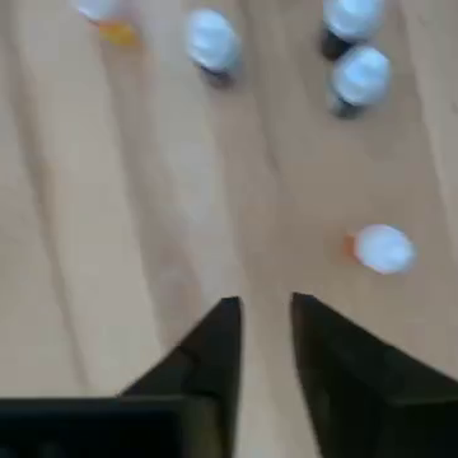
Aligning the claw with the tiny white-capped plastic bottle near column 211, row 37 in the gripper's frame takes 1.5 centimetres left and 7.1 centimetres up.
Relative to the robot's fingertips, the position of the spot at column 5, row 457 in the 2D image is lower.
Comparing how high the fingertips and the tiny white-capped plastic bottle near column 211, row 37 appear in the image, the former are lower.
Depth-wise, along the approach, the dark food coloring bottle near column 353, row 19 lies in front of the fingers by 6.8 centimetres.
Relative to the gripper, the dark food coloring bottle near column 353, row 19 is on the right.
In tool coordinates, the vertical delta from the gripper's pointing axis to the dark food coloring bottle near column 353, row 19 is 7.7 centimetres up.
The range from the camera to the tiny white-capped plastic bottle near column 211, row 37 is 14.7 centimetres.
